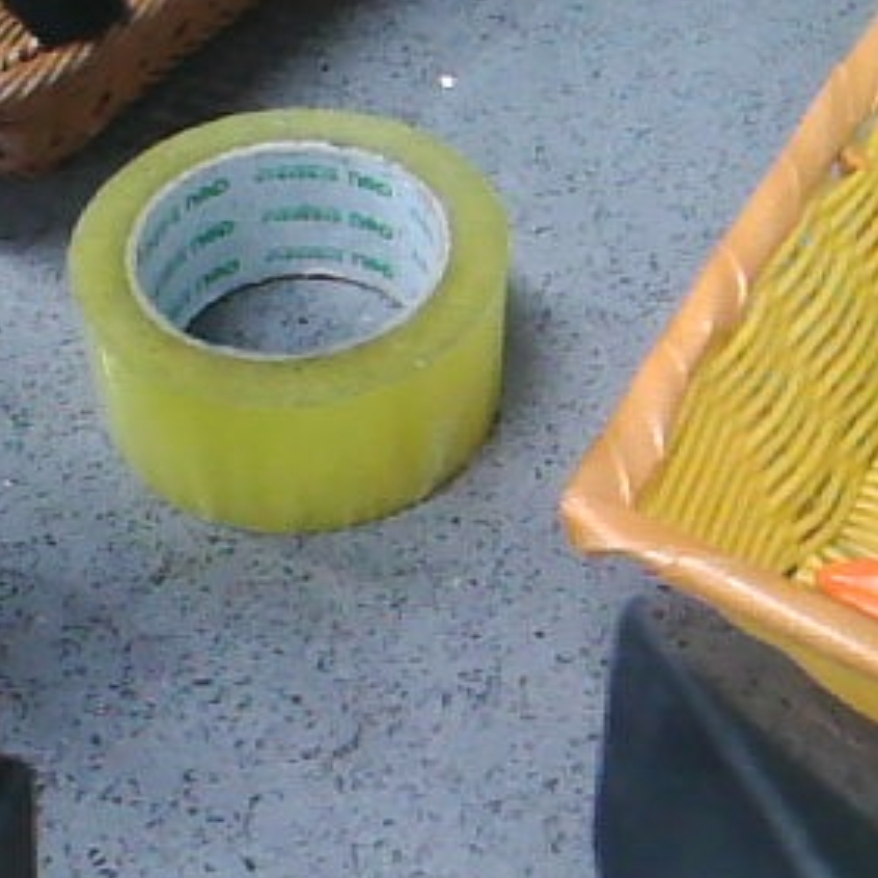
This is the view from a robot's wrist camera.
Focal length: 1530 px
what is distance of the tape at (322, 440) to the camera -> 35.5 cm
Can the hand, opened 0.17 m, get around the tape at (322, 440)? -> Yes
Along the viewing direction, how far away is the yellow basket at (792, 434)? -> 34.6 cm
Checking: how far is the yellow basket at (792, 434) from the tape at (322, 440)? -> 10.6 cm
